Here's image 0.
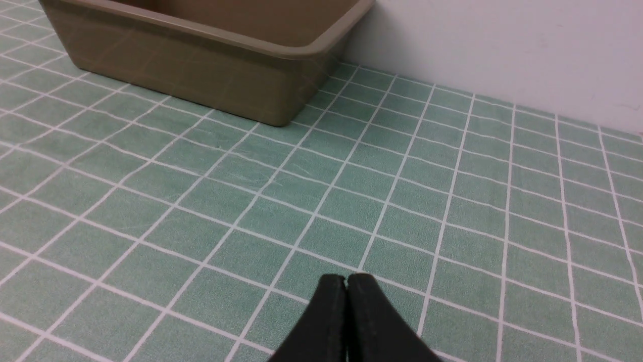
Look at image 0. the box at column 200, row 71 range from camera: 17 inches
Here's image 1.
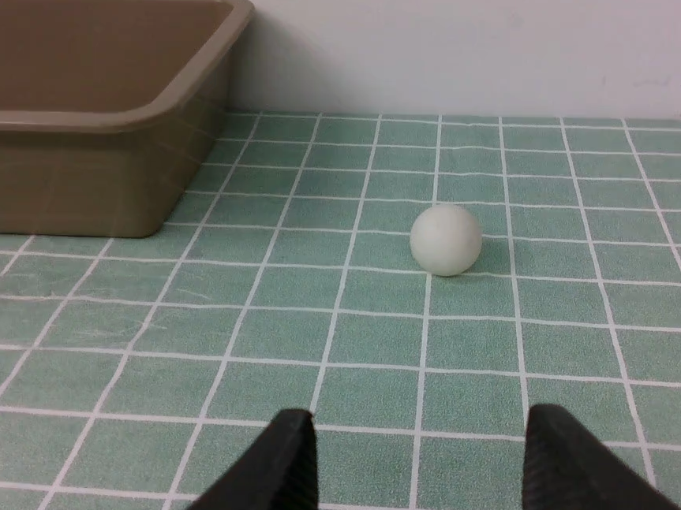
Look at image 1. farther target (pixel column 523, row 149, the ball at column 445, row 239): Pixel column 523, row 149
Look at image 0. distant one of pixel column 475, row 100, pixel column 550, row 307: Pixel column 475, row 100
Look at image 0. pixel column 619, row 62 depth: 19 inches
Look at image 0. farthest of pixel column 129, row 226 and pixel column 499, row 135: Pixel column 499, row 135
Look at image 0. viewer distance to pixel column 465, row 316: 12 inches
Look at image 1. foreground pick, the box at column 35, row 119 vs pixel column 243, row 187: The box at column 35, row 119
